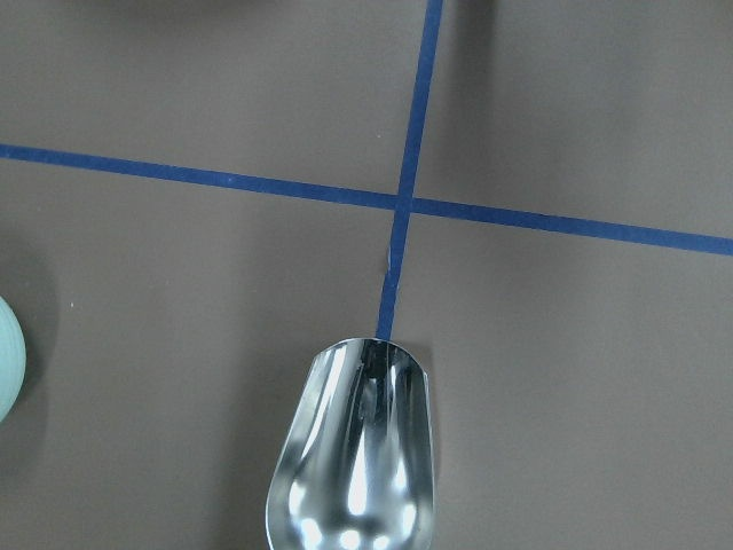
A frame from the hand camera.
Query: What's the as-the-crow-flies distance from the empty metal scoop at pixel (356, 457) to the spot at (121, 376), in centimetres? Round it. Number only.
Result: 18
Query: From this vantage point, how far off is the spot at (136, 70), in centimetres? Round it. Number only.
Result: 37
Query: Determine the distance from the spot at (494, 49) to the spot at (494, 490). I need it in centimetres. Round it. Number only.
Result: 28
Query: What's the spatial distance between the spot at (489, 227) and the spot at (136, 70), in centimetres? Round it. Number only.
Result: 27
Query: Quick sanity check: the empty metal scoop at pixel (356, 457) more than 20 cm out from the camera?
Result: Yes
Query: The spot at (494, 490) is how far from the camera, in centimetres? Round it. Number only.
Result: 34
